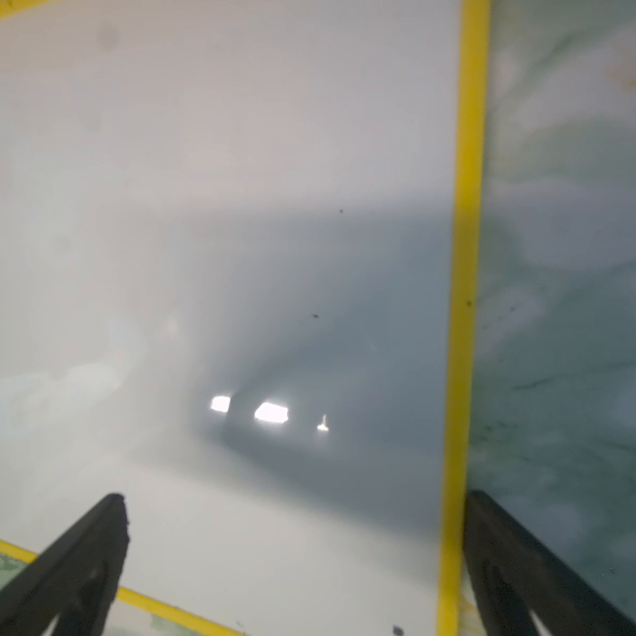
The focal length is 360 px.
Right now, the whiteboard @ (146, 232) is 9.1 centimetres from the gripper tips.
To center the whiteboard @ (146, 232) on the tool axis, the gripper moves 4.5 centimetres to the left and 5.7 centimetres up.
